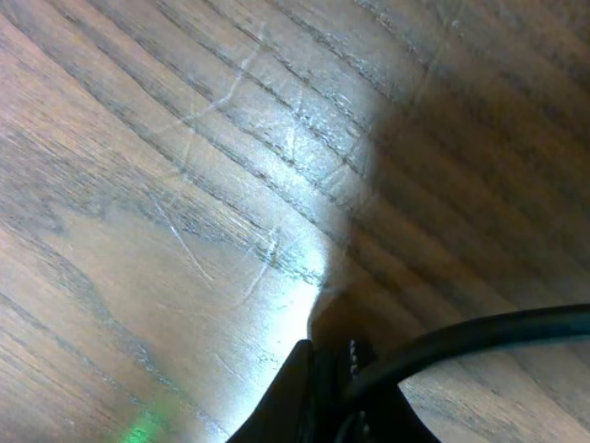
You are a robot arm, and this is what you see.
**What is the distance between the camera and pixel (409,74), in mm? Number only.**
65

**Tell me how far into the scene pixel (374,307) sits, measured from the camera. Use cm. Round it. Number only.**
9

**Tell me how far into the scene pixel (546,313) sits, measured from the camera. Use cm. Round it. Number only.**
7

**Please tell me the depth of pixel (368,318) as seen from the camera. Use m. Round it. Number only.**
0.09

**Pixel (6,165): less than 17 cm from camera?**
Yes.

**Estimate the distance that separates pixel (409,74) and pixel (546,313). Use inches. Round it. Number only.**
2

